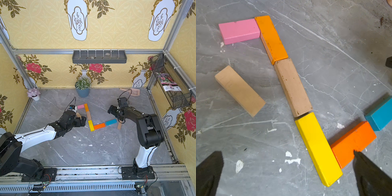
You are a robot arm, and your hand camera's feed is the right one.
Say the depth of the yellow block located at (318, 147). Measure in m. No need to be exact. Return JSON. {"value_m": 0.19}
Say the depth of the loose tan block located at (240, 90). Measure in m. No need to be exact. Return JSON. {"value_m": 0.19}
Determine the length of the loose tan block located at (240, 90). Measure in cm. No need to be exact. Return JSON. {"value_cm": 8}
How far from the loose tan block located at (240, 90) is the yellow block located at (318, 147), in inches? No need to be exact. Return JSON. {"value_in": 5}
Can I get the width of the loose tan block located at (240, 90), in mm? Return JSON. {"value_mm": 26}
